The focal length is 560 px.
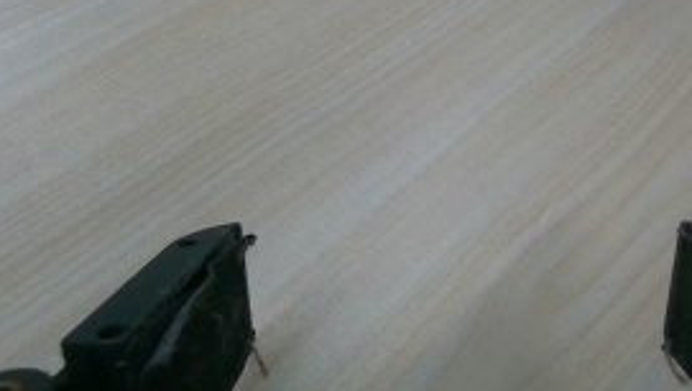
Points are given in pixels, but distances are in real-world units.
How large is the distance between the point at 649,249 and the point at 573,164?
30 millimetres

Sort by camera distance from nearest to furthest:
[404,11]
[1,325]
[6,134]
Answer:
[1,325] → [6,134] → [404,11]

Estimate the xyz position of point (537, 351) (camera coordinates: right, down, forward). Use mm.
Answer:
(43, 35, 120)

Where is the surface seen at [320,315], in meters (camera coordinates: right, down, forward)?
(-0.005, 0.027, 0.124)

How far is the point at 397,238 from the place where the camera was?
13.3 centimetres

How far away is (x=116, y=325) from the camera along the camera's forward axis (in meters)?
0.067

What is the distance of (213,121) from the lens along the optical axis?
0.484 ft

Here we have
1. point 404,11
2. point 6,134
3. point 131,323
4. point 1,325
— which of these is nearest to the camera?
point 131,323

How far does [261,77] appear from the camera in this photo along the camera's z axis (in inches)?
6.09

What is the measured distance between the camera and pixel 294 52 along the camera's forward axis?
0.522 feet

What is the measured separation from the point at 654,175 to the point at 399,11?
88 millimetres

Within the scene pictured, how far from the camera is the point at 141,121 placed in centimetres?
14.7

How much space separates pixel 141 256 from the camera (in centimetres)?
13.0

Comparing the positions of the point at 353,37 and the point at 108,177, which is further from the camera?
the point at 353,37

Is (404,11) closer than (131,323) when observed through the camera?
No

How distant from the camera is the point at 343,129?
147 millimetres

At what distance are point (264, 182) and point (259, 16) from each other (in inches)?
2.16

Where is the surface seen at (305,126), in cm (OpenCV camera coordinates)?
(-1.0, -1.8, 14.8)

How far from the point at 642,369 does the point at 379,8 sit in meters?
0.123

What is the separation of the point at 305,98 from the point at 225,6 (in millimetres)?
40

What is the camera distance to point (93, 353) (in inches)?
2.51
